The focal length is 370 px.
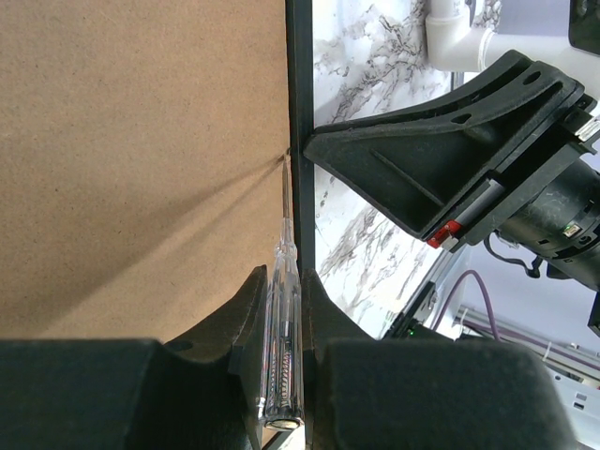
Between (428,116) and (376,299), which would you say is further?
(376,299)

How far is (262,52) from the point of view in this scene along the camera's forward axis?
0.17 m

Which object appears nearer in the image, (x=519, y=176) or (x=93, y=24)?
(x=93, y=24)

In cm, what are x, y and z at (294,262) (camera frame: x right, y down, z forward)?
(-0.3, 1.3, 14.7)

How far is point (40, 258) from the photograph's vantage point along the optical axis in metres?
0.12

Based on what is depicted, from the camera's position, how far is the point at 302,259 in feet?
0.82

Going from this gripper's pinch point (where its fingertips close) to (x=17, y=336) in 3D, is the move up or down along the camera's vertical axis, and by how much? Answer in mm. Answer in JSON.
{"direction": "down", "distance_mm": 18}

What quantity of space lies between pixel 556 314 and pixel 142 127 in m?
0.82

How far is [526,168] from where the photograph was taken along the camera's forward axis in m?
0.18

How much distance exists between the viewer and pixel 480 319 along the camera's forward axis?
80.6 centimetres

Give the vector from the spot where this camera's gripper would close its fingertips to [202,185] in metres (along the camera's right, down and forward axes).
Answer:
(-0.039, -0.039, 0.017)

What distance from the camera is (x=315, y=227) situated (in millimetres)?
270

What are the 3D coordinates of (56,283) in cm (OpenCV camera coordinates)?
(-8.7, 1.9, 12.9)

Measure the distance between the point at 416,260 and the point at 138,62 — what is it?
1.395ft

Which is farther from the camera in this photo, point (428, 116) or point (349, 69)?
point (349, 69)

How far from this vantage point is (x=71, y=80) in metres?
0.11

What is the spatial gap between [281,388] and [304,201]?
142 mm

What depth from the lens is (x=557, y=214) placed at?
19.1cm

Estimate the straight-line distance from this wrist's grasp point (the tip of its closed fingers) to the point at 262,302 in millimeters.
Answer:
37

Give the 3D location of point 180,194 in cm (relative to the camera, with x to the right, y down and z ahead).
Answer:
(-5.3, -1.5, 15.8)

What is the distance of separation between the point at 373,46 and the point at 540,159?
143mm

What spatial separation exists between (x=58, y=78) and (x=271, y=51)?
9.4 centimetres

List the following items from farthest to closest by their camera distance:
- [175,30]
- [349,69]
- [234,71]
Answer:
[349,69] → [234,71] → [175,30]

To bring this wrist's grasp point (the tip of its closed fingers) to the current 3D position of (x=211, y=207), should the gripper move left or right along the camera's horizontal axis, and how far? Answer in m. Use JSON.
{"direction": "left", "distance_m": 0.037}

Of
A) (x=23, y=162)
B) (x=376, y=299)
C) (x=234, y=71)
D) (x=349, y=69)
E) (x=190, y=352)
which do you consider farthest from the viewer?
(x=376, y=299)

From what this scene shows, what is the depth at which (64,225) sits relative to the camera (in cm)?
12.5

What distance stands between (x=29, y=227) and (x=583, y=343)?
892 millimetres
